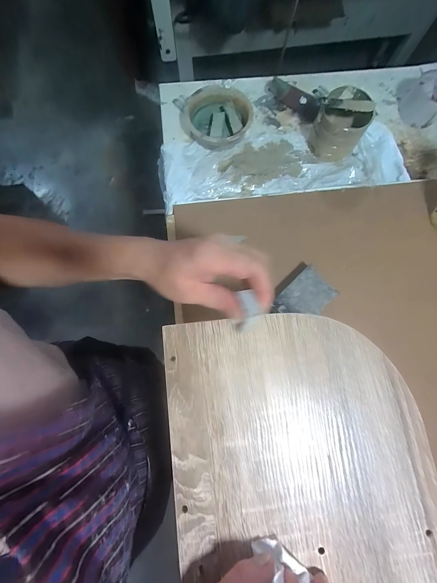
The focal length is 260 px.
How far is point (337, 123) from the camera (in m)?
0.43
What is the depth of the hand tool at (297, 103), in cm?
52.4
